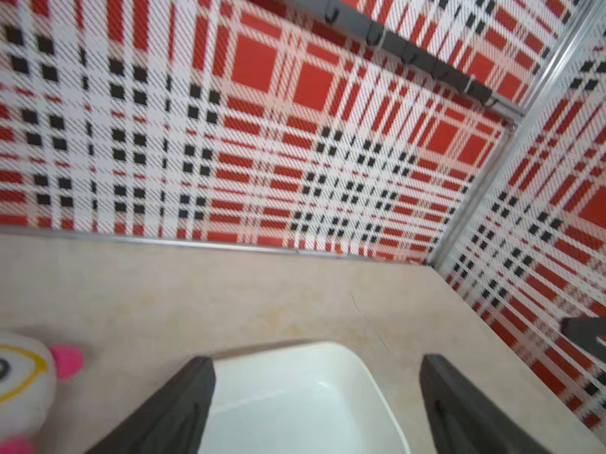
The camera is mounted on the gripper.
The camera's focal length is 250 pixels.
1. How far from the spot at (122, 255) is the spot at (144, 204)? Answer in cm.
11.4cm
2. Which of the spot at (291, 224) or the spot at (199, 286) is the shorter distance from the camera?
the spot at (199, 286)
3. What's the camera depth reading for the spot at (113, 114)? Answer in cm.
43.4cm
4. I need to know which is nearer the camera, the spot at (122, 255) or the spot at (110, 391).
the spot at (110, 391)
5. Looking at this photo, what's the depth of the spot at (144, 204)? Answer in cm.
53.5cm
